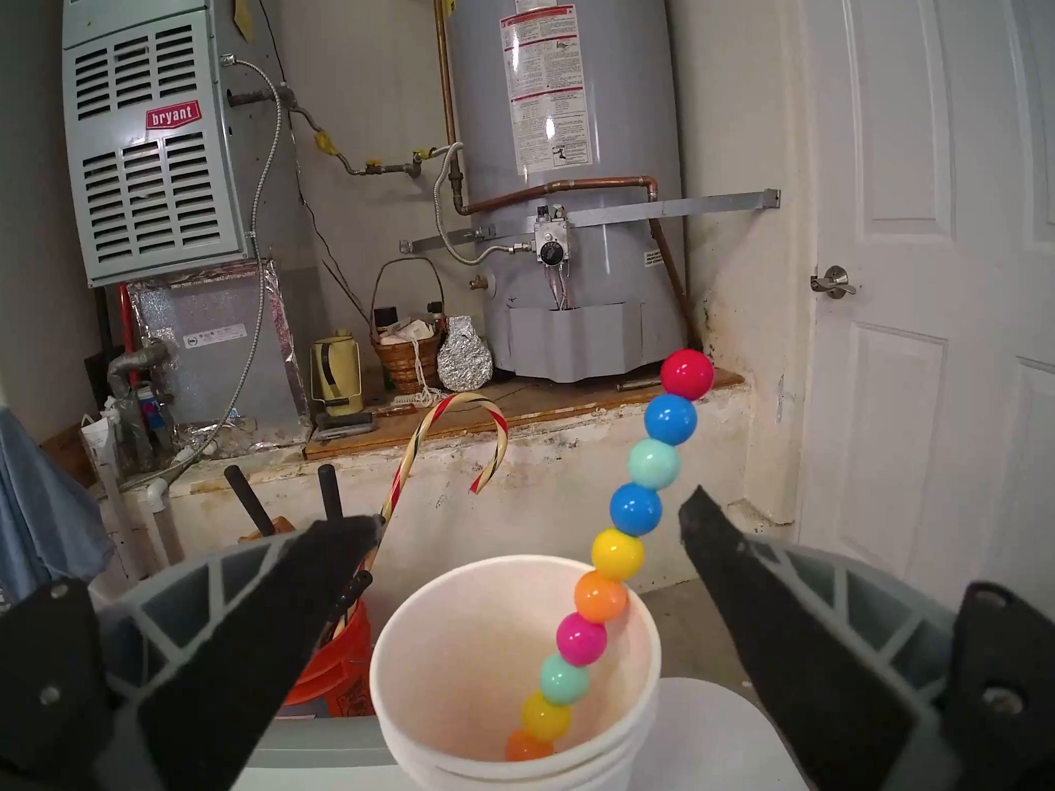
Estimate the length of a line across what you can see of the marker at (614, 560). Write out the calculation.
Physical size ~ 1.7 cm
Endpoints: (592, 551), (638, 570)
Size in pixels = sqrt((638 - 592)**2 + (570 - 551)**2) = 50 px
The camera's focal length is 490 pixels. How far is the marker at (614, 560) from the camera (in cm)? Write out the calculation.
Depth = focal length * physical size / size in pixels = 490 * 1.7 / 50 = 16.7 cm
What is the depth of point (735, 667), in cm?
111.0
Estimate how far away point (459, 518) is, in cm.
119.8
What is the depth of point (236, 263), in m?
1.022
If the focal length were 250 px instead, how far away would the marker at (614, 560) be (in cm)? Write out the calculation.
Depth = focal length * physical size / size in pixels = 250 * 1.7 / 50 = 8.5 cm
